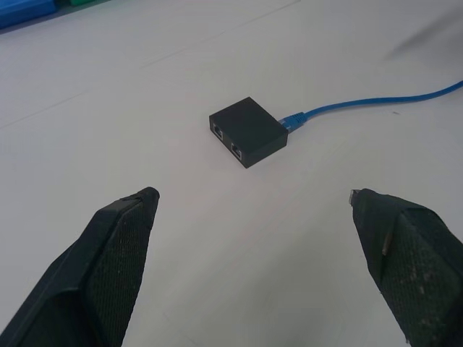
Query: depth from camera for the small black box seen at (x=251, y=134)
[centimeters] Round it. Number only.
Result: 24
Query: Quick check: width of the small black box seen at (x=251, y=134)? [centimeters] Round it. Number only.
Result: 6
